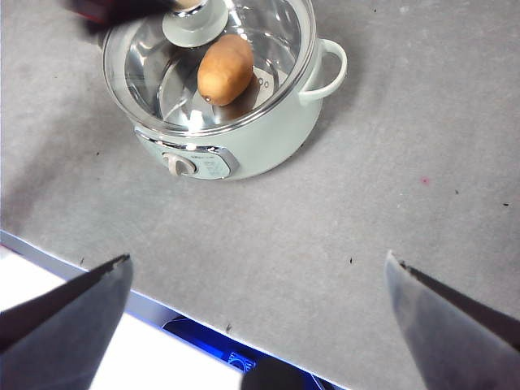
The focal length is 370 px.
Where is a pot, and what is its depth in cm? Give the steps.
Position in the image: (271, 133)
Edges: (108, 90), (336, 90)
Apparent span = 336 − 108 = 228 px
True span ≈ 25.2 cm
Depth = focal length × true span / apparent span = 370 × 25.2 / 228 = 40.9 cm
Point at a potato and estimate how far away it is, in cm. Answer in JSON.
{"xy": [225, 70], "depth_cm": 42.3}
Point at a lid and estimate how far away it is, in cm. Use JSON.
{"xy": [271, 33], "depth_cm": 47.5}
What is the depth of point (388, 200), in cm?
44.8
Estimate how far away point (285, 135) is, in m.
0.414
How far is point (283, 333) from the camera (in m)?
0.416
